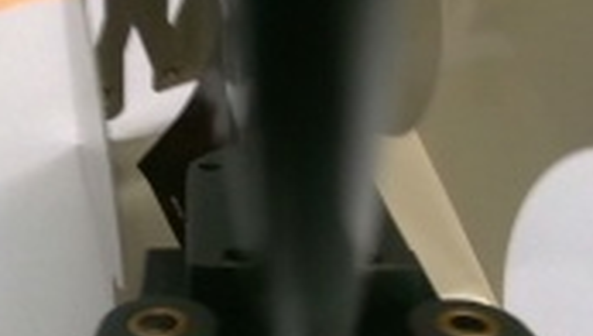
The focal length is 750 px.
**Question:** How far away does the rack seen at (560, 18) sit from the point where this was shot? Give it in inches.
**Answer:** ~10.5 inches

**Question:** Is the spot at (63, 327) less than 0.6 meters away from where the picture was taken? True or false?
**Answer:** true

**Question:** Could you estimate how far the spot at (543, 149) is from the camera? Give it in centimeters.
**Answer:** ~28.6 centimeters

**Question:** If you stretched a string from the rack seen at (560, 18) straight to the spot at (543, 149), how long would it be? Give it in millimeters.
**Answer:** ~48 millimeters

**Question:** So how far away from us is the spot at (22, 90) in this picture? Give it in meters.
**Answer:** ~0.355 meters

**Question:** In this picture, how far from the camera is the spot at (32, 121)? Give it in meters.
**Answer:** ~0.346 meters

